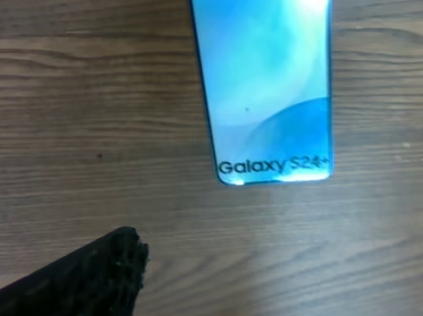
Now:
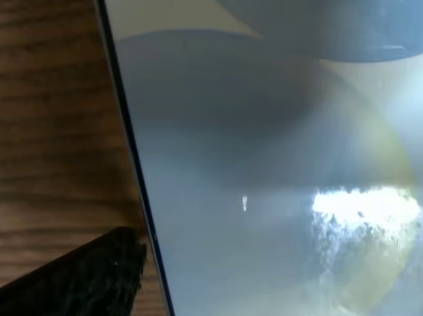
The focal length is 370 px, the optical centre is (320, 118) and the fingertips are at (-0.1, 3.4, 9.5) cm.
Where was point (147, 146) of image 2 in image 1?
[200, 17]
